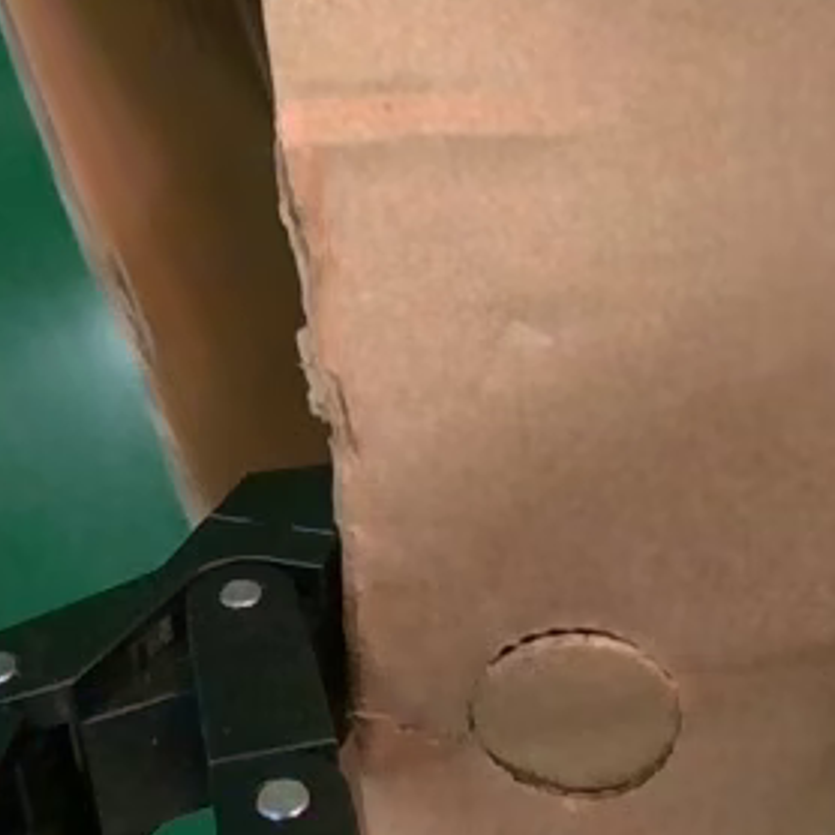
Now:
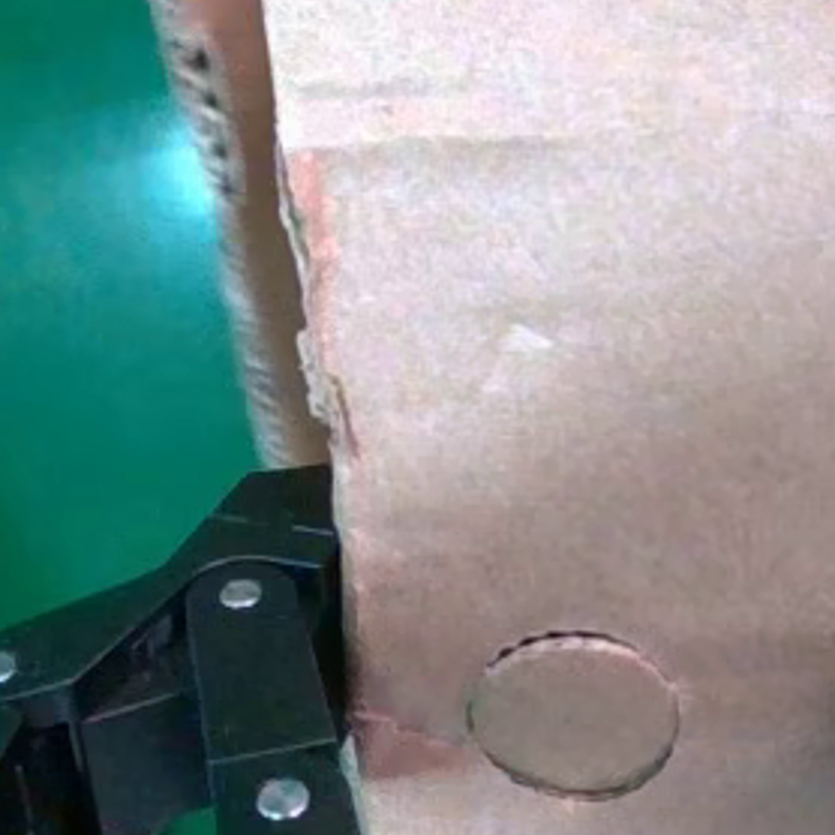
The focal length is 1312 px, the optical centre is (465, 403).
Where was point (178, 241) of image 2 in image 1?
[119, 408]
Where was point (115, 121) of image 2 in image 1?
[51, 305]
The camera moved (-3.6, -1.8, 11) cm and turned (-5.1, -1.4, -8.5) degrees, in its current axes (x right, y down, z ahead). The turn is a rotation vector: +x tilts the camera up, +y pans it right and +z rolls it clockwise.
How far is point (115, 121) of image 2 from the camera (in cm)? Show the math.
In image 1: (51, 305)
Lens distortion: small
With the camera's turn undone = (51, 305) rotated by (5.1, 1.4, 8.5) degrees = (109, 130)
Shift in y = 130 - 121 = 9 px, too small to triangulate
Depth by eye ≈ 124.6 cm
